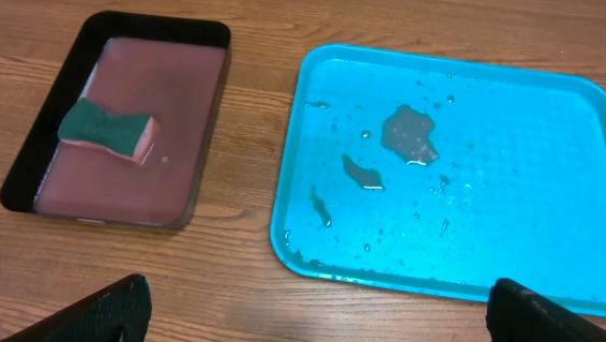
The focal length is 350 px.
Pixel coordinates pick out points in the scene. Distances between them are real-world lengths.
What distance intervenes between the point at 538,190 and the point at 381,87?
8.83 inches

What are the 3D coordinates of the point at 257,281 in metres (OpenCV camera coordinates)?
(-0.046, 0.112, 0.356)

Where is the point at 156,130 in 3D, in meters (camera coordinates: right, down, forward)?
(-0.172, -0.048, 0.417)

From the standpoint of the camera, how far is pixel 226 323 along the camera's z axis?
340mm

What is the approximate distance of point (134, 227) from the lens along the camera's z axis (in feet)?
1.239

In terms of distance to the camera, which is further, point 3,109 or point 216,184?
point 3,109

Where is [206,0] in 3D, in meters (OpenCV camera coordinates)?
(-0.142, -0.250, 0.514)

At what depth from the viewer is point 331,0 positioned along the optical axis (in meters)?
0.518

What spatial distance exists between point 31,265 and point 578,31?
30.15 inches

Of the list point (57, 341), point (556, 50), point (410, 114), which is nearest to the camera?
point (57, 341)

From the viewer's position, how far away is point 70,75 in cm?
41.7

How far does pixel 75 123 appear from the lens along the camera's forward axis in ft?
1.284

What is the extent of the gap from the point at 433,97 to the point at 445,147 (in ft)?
0.241

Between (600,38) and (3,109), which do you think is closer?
(3,109)

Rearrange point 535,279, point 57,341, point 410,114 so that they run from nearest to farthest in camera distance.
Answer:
point 57,341 → point 535,279 → point 410,114

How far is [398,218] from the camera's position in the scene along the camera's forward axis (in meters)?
0.379

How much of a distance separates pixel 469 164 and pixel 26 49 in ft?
1.932

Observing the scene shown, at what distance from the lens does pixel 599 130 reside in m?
0.426

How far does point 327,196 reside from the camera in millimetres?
388

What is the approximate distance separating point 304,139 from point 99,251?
0.250 meters

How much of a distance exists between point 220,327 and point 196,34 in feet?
1.165

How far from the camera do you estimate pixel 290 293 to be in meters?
0.350

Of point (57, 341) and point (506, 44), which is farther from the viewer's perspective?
point (506, 44)
